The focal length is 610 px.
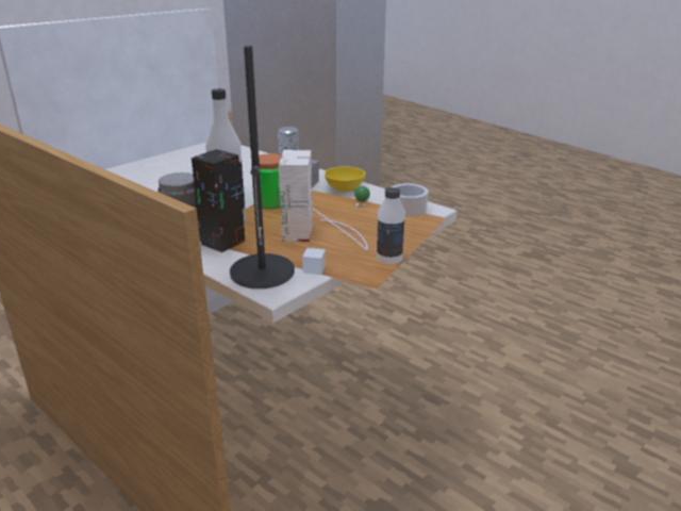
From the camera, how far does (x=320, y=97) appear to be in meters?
2.352

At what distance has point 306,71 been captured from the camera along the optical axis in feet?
7.725

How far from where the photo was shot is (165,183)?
4.105 feet

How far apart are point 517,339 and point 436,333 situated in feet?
0.893

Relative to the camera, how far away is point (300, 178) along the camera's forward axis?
1243 millimetres

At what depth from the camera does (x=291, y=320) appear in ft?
7.117

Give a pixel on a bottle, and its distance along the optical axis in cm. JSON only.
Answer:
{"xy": [391, 228], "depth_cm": 118.2}

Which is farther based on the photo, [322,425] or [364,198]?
[322,425]

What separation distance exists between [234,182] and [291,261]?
0.659ft

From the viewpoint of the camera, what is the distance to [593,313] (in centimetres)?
222.1

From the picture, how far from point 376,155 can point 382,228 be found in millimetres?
1460

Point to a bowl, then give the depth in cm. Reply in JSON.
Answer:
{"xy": [344, 175], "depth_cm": 162.1}

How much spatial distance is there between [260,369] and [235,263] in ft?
2.657

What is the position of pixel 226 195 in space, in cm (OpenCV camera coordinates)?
(-23.1, -12.1, 122.2)

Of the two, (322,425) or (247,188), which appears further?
(322,425)

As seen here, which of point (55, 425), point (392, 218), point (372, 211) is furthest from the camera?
point (55, 425)

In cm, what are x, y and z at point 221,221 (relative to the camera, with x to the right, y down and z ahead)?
(-24.1, -6.8, 123.3)

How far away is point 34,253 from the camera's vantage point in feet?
4.355

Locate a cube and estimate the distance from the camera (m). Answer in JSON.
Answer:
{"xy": [314, 261], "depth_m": 1.167}

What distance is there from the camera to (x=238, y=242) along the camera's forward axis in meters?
1.291
